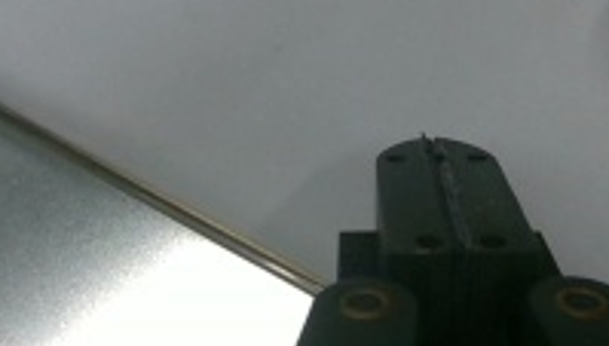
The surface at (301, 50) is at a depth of 13.1 cm.
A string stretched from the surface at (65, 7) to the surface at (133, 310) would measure 6.7 cm.
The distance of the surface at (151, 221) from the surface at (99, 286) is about 1.4 cm.
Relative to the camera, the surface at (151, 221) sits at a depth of 12.6 cm.
